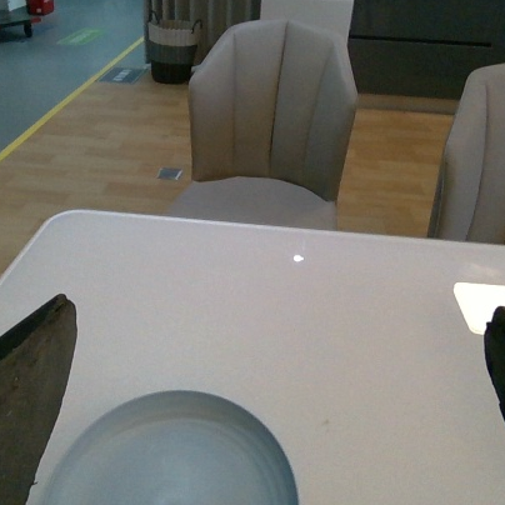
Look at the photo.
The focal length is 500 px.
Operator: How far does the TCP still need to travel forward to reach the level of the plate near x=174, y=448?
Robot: 8.0 in
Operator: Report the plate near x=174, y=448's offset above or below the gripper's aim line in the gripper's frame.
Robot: down: 13.4 in
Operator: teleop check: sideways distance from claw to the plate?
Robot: left: 2.4 in
